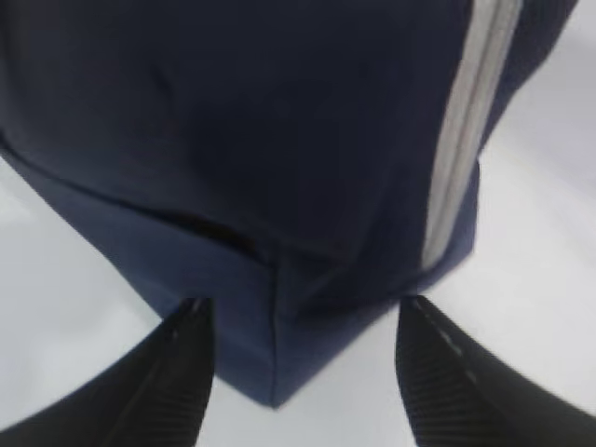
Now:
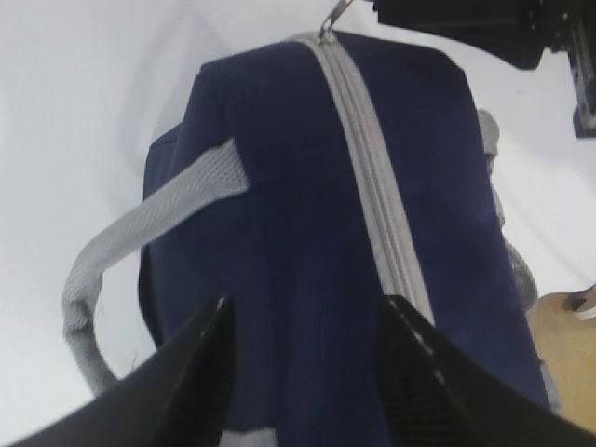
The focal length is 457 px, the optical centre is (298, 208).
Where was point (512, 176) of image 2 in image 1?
[517, 193]
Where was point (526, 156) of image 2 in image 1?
[529, 165]
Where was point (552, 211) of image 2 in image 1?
[589, 231]
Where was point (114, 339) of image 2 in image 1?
out of view
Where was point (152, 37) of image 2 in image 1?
out of view
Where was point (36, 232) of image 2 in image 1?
out of view
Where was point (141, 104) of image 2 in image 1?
out of view
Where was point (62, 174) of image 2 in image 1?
out of view
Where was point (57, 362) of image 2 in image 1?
out of view
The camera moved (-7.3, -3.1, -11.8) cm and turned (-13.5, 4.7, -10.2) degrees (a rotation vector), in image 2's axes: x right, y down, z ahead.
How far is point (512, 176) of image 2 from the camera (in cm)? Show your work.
In image 1: (517, 193)
Lens distortion: small
Corrected for the turn = (517, 193) rotated by (13.5, -4.7, 10.2) degrees = (486, 122)
Disparity in y = 122 − 176 = -54 px
Pixels from centre = 122 − 208 = -86 px
Depth = (focal length × move down − pixels from centre × move ahead) / disparity = (457 × (-3.1) − (-86) × (-11.8)) / (-54) = (-1416.7 − 1014.8) / (-54) = -2431.5 / (-54) = 45.0 cm
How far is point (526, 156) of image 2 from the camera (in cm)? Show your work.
In image 1: (529, 165)
Lens distortion: small
Corrected for the turn = (529, 165) rotated by (13.5, -4.7, 10.2) degrees = (505, 96)
Disparity in y = 96 − 156 = -60 px
Pixels from centre = 96 − 208 = -112 px
Depth = (focal length × move down − pixels from centre × move ahead) / disparity = (457 × (-3.1) − (-112) × (-11.8)) / (-60) = (-1416.7 − 1321.6) / (-60) = -2738.3 / (-60) = 45.6 cm
